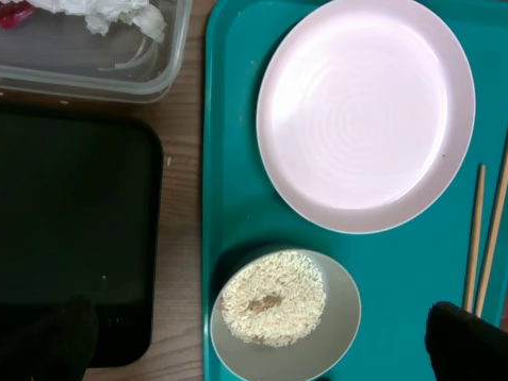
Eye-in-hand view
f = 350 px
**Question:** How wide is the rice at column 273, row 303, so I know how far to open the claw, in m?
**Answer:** 0.091 m

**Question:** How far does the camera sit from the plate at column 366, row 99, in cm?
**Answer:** 28.4 cm from the camera.

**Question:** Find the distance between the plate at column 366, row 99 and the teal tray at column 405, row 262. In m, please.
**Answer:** 0.160 m or so.

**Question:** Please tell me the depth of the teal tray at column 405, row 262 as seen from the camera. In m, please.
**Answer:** Somewhere near 0.333 m.

